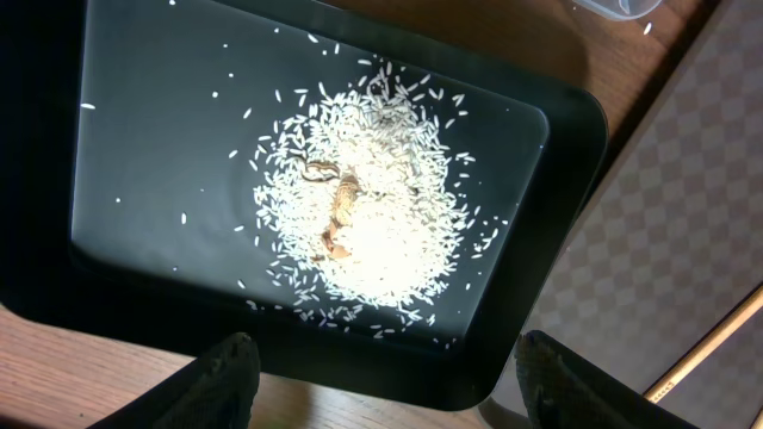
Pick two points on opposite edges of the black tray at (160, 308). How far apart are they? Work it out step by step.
Real size ≈ 27.0 cm
Opposite edges: (42, 131), (558, 247)
Size in the image = √((558 - 42)² + (247 - 131)²) = 529 px
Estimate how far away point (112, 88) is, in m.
0.20
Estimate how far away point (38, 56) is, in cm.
17.9
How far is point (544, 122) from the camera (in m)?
0.21
